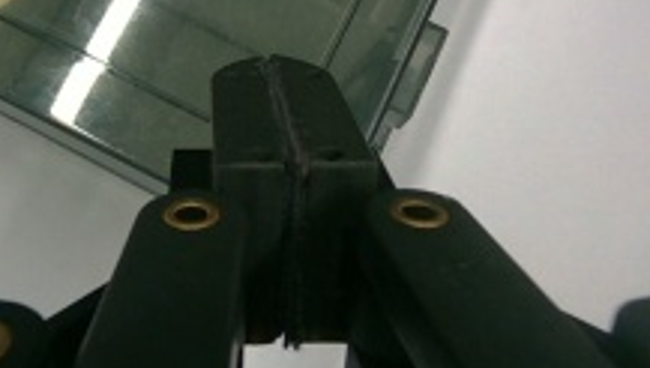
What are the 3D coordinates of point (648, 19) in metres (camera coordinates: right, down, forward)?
(0.096, -0.050, 0.209)

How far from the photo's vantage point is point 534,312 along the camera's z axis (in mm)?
67

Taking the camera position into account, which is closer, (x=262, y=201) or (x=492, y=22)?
(x=262, y=201)

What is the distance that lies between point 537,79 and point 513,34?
15 mm

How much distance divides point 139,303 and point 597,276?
15.8 cm

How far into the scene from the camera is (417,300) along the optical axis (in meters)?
0.07

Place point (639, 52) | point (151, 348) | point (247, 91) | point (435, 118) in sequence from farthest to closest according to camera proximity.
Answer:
point (639, 52) → point (435, 118) → point (247, 91) → point (151, 348)

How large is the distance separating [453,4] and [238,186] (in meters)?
0.13

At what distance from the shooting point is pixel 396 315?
2.85 inches

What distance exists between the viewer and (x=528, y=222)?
0.19 metres

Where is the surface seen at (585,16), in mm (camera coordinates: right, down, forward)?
(76, -50, 204)

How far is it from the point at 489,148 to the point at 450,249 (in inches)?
4.67

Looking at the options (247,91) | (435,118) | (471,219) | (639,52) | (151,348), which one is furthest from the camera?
(639,52)

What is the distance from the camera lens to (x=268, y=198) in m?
0.09

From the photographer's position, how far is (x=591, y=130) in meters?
0.20

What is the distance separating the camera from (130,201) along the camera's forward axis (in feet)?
0.53

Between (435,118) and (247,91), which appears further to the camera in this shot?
(435,118)

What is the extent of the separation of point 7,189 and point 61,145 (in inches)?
0.69

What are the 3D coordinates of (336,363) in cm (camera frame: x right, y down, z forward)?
(0.2, 4.5, 16.9)

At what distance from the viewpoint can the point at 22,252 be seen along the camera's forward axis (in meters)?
0.15

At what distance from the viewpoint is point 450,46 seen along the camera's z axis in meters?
0.19

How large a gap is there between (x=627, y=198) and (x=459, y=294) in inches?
5.79
